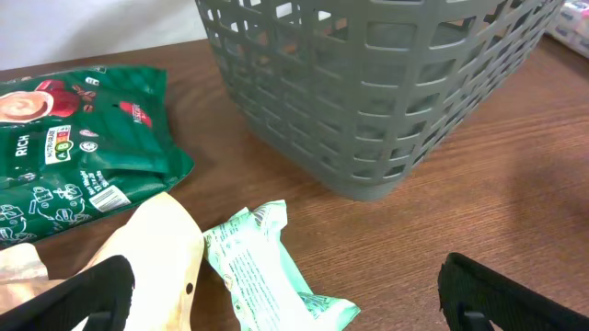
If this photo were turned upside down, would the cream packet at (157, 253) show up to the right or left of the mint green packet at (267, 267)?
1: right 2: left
1
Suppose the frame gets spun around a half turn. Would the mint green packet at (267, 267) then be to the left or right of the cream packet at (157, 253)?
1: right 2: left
2
